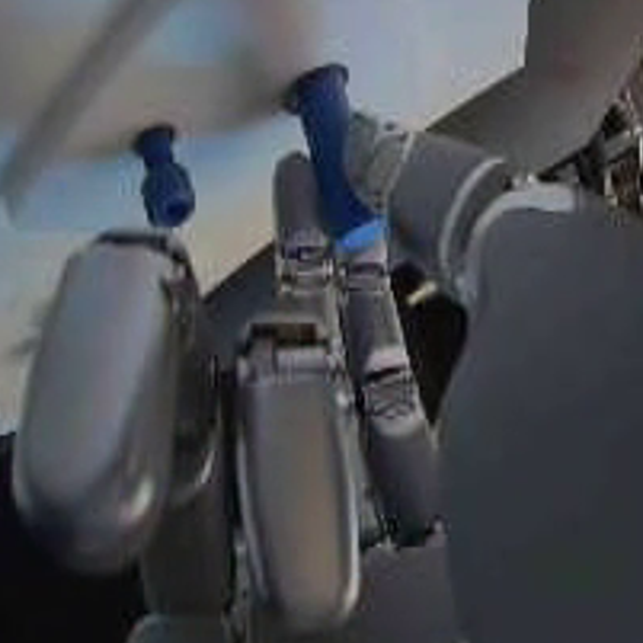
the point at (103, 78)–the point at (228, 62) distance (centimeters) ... 3
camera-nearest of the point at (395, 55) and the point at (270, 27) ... point at (270, 27)
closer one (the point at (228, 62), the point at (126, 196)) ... point at (228, 62)
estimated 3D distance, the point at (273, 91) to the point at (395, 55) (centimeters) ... 5
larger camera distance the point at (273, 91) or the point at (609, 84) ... point at (609, 84)
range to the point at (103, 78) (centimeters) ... 9
